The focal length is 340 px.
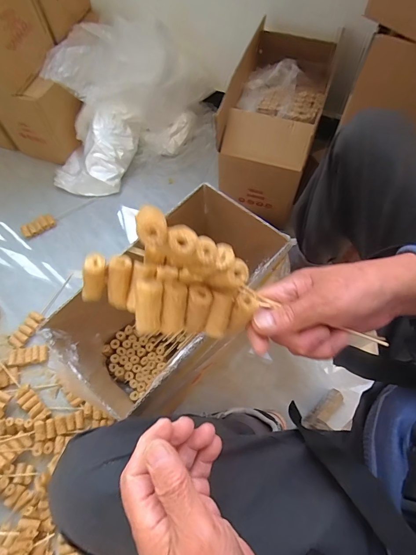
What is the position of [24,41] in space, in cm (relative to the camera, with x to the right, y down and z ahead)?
(-42.9, -55.1, 80.1)

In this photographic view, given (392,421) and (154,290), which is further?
(392,421)

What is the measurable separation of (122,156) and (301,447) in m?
0.868

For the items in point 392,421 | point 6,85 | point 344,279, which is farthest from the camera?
point 6,85

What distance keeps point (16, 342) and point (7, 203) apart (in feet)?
1.374

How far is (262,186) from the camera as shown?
2.697 feet

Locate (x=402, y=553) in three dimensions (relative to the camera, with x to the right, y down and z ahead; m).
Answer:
(0.156, 0.222, 0.276)

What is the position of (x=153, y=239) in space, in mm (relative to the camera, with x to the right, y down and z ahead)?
(-36, -25, 224)

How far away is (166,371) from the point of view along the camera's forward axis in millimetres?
488

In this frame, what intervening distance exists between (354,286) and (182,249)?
0.142 meters

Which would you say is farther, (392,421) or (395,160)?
(395,160)

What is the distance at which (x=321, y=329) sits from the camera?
28.1cm

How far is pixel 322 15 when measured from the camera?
88.5 centimetres

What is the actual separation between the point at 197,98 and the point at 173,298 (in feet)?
3.138

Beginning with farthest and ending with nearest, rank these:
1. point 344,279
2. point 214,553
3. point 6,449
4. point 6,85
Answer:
point 6,85
point 6,449
point 344,279
point 214,553

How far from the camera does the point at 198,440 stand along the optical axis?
0.917ft

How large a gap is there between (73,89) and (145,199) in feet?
1.086

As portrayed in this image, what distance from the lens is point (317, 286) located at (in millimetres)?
278

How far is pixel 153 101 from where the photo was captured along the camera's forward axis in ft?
3.118

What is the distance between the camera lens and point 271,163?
752mm

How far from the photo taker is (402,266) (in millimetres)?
283

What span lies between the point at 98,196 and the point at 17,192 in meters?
0.232

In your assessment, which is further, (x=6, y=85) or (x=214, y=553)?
(x=6, y=85)
